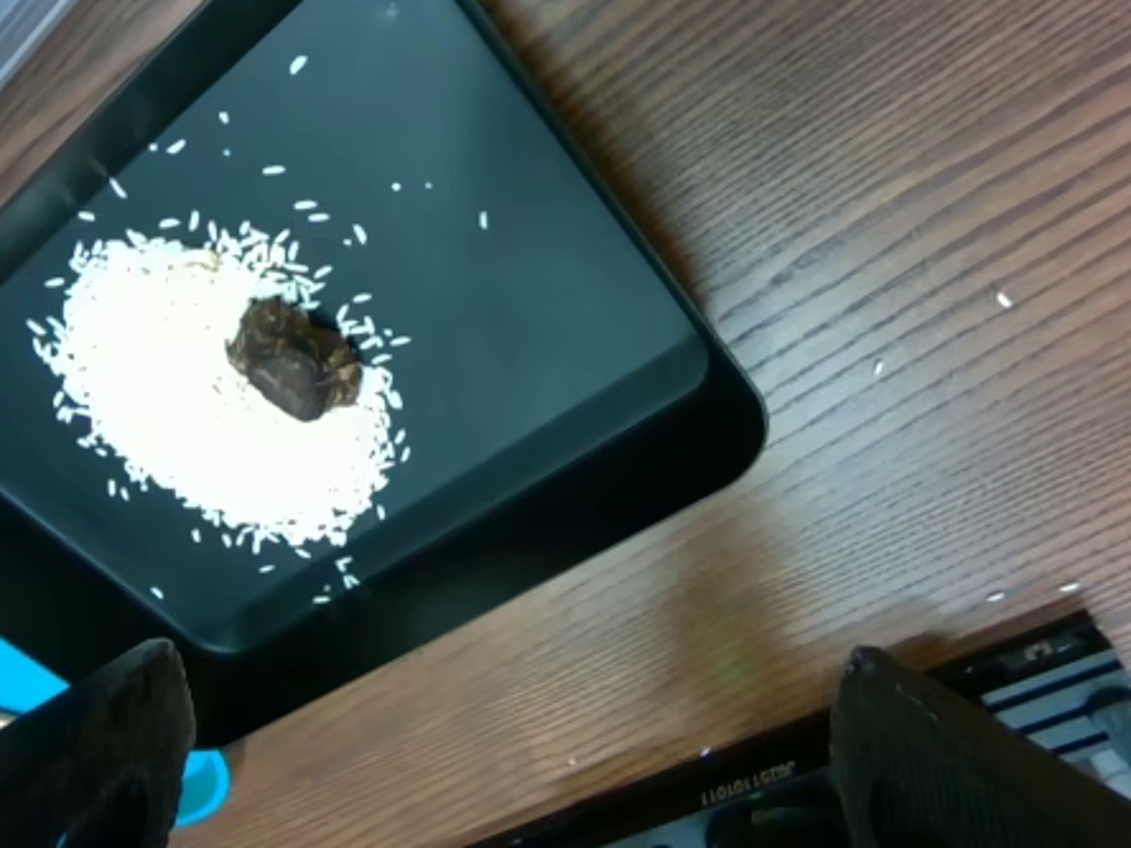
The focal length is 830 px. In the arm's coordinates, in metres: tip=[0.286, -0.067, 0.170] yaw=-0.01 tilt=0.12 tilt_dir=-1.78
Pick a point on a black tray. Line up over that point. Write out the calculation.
Black tray: at (579, 418)
Going straight down, the gripper lands at: (526, 193)
Gap right in the picture ≈ 0.020 m
Gap up in the picture ≈ -0.080 m
Picture right, in the arm's axes = (cos(yaw), sin(yaw)) = (cos(-0.01), sin(-0.01)) = (1.000, -0.010)
Picture up, in the arm's axes = (-sin(yaw), cos(yaw)) = (0.010, 1.000)
Move = gap right × picture right + gap up × picture up = 0.020 × (1.000, -0.010) + (-0.080) × (0.010, 1.000) = (0.019, -0.080) m
Goal = tip + move = (0.286, -0.067) + (0.019, -0.080) = (0.305, -0.147) m
Distance to move = √(0.019² + (-0.080)²) = 0.082 m
Lined up before the move (within 0.02 m)? 0.082 ≥ 0.02, so no
